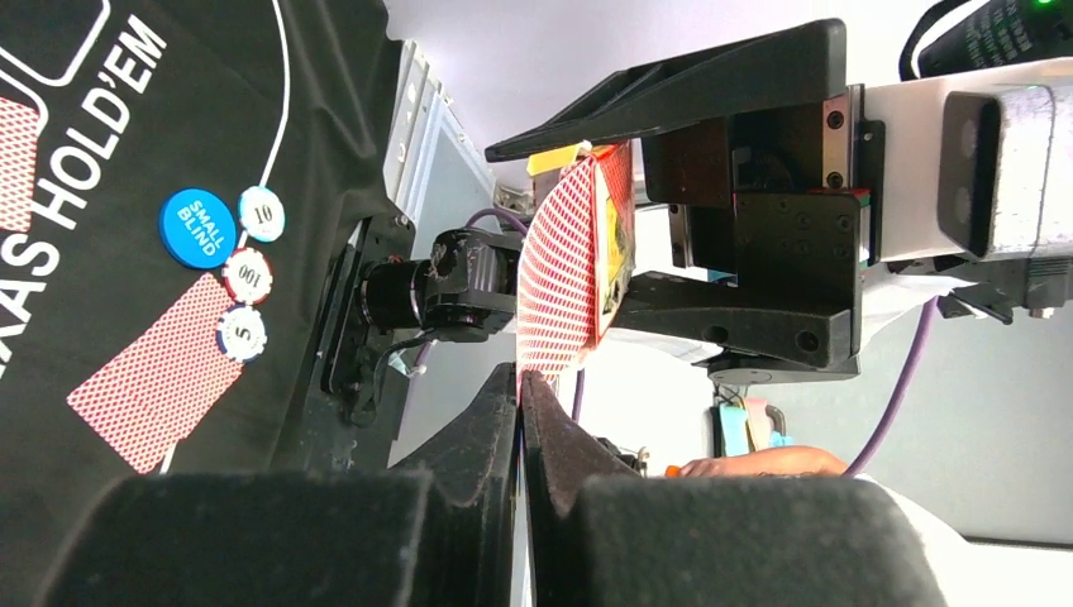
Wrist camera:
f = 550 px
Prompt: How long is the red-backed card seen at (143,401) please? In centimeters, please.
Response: About 8.5cm.

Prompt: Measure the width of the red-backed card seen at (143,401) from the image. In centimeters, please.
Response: About 6.1cm.

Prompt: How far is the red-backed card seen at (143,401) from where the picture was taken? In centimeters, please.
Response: About 30.8cm.

